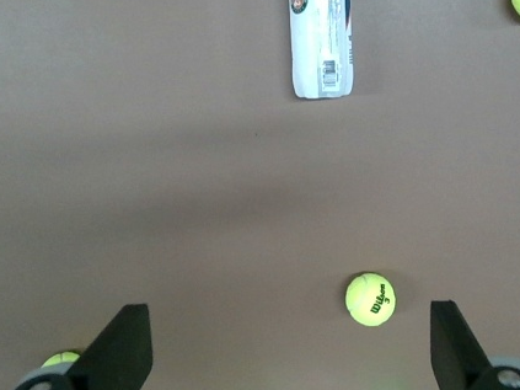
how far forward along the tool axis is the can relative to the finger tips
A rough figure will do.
The can: 402 millimetres.
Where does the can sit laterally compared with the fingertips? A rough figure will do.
Close to 12 millimetres right.
